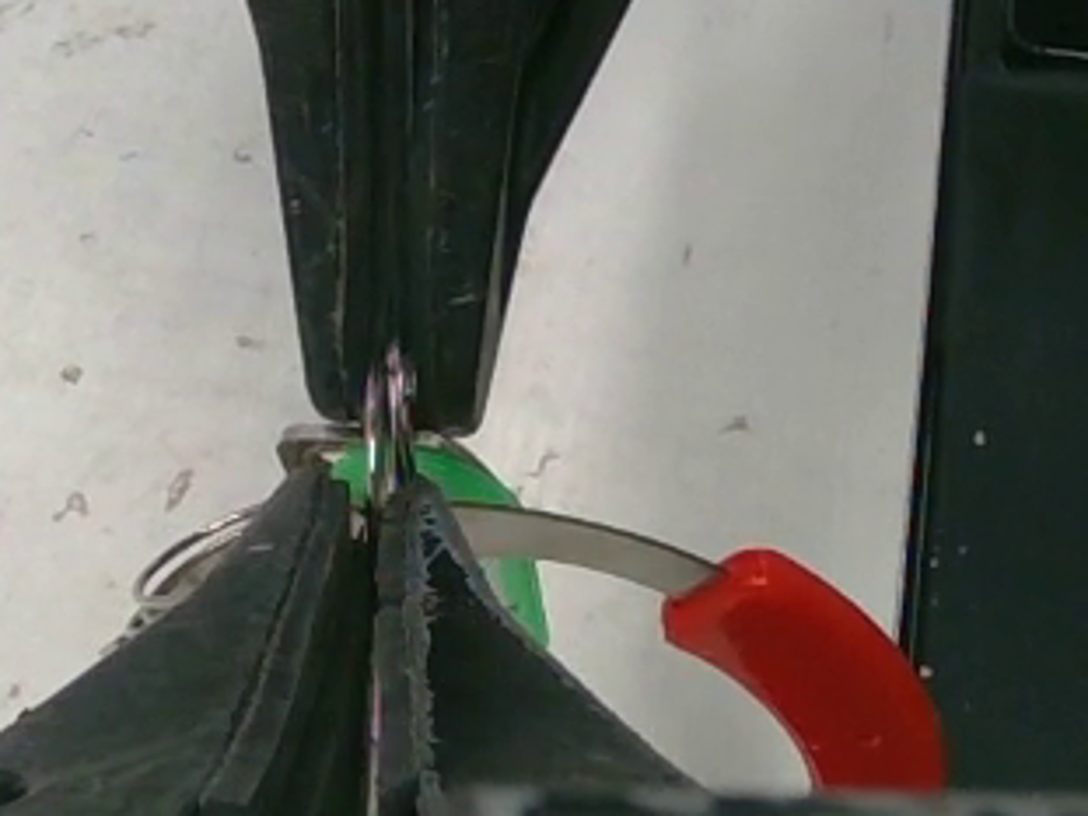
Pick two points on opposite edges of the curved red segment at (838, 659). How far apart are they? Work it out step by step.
True size ≈ 1.5 cm
Edges: (779, 720), (872, 625)
Size in the image = √((872 − 779)² + (720 − 625)²) = 133 px
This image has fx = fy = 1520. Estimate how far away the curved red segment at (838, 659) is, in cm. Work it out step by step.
Distance = focal length × true size ÷ size in the image = 1520 × 1.5 ÷ 133 = 17.1 cm
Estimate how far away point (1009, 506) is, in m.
0.318
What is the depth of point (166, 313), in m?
0.372
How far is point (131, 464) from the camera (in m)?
0.345
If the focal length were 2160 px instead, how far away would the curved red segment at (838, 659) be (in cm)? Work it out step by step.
Distance = focal length × true size ÷ size in the image = 2160 × 1.5 ÷ 133 = 24.4 cm
